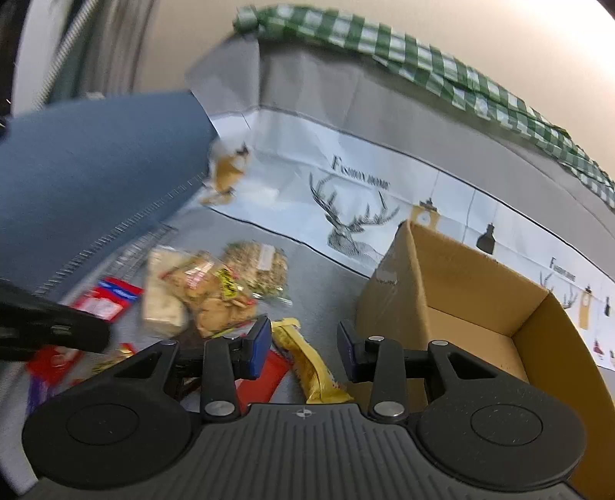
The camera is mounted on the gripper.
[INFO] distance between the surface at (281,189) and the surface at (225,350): 505 mm.
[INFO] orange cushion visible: No.
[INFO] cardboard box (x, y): (454,292)
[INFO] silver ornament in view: No.
